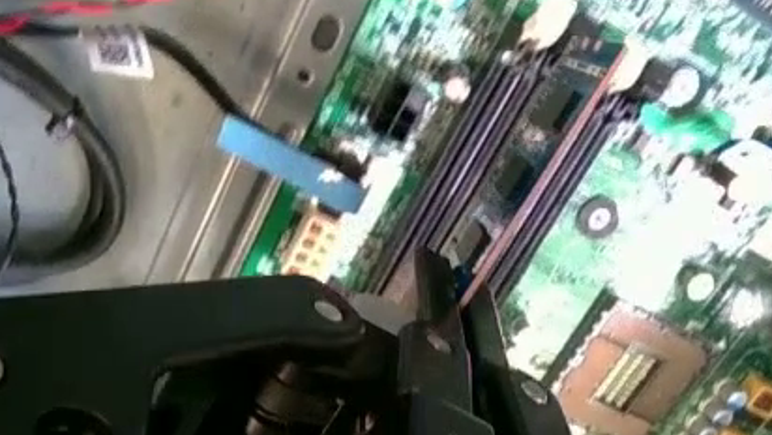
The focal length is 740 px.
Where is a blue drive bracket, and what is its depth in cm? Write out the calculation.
Position in the image: (248, 141)
Edge pixels: (222, 127), (360, 203)
Span in pixels = √((360 - 222)² + (203 - 127)²) = 158 px
Actual span ≈ 3.5 cm
Depth = focal length × actual span / span in pixels = 740 × 3.5 / 158 = 16.4 cm
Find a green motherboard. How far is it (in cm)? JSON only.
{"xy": [735, 330], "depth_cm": 22.4}
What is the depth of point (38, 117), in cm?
18.5
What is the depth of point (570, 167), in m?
0.189
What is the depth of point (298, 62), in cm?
18.3
